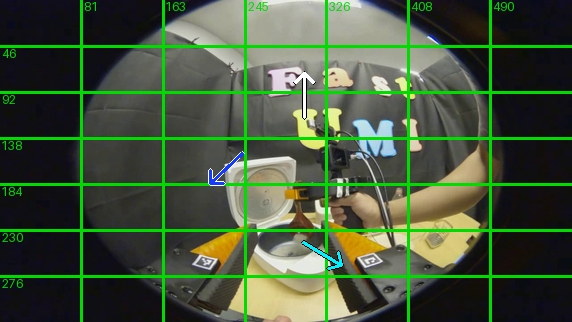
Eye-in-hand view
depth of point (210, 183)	84 cm.
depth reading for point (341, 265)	7 cm.
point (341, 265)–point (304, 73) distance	128 cm.
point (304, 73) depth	96 cm.
